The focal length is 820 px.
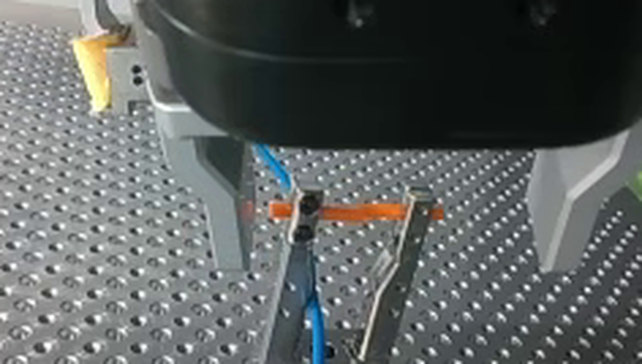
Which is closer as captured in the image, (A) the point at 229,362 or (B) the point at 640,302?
(A) the point at 229,362

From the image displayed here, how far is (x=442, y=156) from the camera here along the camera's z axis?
62.5cm

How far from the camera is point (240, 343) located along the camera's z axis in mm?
383

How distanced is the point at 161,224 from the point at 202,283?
0.060 m

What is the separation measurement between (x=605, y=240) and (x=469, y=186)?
0.327ft

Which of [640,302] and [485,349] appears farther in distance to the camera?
[640,302]

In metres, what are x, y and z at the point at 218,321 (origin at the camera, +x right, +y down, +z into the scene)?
(-0.049, 0.068, 0.397)

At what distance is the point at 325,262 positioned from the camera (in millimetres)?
461

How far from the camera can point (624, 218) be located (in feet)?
1.932

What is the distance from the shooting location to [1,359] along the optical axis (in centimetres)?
34.5

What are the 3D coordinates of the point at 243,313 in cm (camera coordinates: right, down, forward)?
(-3.9, 6.6, 41.0)

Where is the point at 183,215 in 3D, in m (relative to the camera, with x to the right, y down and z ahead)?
(-0.079, 0.020, 0.476)

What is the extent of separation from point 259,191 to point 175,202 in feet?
0.188

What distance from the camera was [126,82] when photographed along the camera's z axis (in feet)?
0.970

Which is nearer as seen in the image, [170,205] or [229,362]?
[229,362]

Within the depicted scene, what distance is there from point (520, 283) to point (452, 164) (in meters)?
0.155

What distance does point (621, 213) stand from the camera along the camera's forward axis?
0.595 meters

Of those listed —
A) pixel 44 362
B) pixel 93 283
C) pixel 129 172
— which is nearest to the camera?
pixel 44 362

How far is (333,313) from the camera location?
1.371 feet

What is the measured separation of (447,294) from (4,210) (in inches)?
9.66

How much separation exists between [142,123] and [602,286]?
0.321 m

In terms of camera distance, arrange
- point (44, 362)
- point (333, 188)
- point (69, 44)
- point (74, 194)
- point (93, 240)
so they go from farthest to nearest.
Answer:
point (69, 44) → point (333, 188) → point (74, 194) → point (93, 240) → point (44, 362)

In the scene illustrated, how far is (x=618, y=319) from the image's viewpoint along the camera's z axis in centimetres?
46.5
